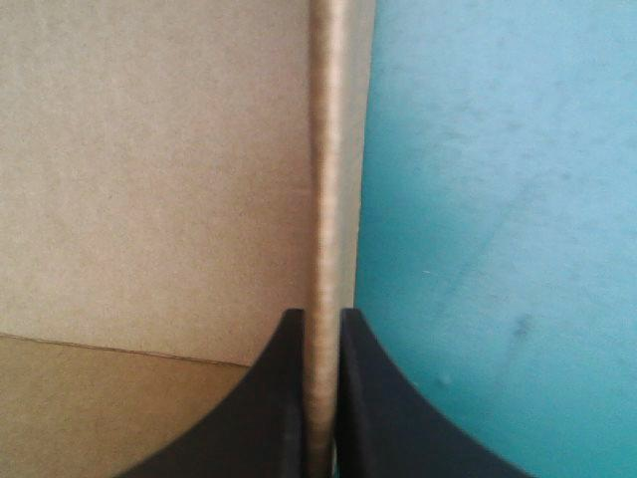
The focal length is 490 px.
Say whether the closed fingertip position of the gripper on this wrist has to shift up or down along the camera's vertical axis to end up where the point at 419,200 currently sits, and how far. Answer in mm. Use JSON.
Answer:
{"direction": "up", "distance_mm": 38}

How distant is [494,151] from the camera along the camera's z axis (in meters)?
0.176

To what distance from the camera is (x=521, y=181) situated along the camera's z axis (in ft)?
0.583

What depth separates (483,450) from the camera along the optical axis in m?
0.066

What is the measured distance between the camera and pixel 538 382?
7.61 inches

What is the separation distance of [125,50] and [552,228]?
16.3 cm

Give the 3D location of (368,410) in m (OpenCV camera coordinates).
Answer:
(0.008, 0.030, 0.076)

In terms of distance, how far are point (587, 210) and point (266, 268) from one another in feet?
0.383

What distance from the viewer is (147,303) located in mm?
187

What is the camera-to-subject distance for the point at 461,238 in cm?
18.5

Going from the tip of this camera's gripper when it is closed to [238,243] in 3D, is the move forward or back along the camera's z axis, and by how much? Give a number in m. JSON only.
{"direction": "forward", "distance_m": 0.055}

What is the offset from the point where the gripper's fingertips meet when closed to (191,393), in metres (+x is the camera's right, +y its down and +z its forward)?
(-0.046, 0.031, 0.052)

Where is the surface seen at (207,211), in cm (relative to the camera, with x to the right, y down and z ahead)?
(-3.9, -0.1, 17.6)

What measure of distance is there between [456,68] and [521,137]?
1.32 inches

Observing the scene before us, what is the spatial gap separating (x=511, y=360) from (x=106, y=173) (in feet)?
0.551

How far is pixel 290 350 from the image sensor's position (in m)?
0.097

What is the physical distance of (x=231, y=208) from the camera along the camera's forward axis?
0.175 m

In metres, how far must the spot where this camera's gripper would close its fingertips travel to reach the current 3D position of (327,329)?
0.034

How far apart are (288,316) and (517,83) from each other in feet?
0.383

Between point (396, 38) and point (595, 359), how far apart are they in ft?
0.464

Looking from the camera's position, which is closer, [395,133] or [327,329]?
[327,329]

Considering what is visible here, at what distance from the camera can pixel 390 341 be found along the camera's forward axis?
19.7cm

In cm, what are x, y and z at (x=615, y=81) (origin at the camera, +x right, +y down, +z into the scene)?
(10.0, -4.5, 16.6)
